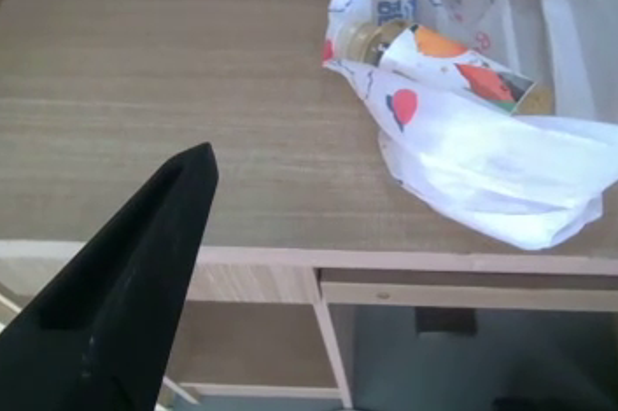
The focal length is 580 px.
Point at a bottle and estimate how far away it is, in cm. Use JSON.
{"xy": [396, 44], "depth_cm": 44.0}
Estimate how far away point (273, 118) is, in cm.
47.5
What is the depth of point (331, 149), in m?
0.459
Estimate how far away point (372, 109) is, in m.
0.423
